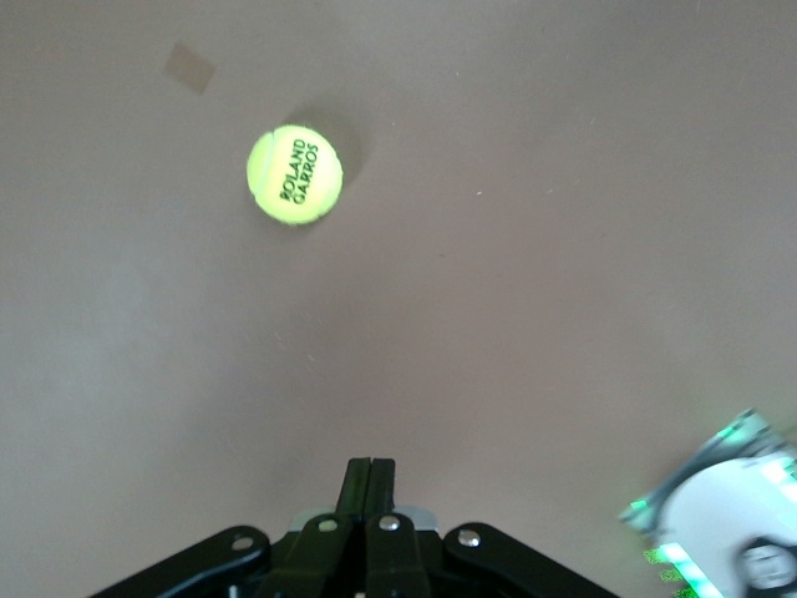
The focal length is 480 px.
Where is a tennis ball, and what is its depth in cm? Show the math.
Position in the image: (294, 173)
Edge pixels: (259, 140), (329, 209)
Size in pixels = √((329 - 259)² + (209 - 140)²) = 98 px
Physical size ≈ 6.7 cm
Depth = focal length · physical size / size in pixels = 480 · 6.7 / 98 = 32.8 cm
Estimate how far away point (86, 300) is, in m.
0.404
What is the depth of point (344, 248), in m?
0.415
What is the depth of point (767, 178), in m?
0.439
